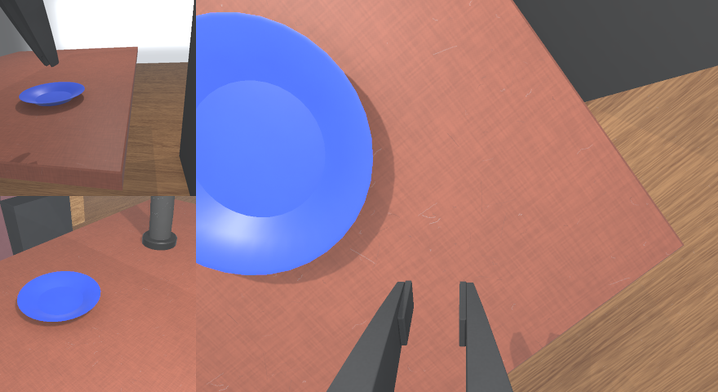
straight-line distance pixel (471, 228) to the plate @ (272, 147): 14 cm.
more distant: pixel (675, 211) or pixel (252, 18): Pixel (675, 211).
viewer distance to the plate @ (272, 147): 22 cm.
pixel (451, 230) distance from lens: 24 cm.
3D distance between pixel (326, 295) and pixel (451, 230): 10 cm.
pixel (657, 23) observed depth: 58 cm.
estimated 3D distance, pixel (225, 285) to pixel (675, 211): 126 cm.
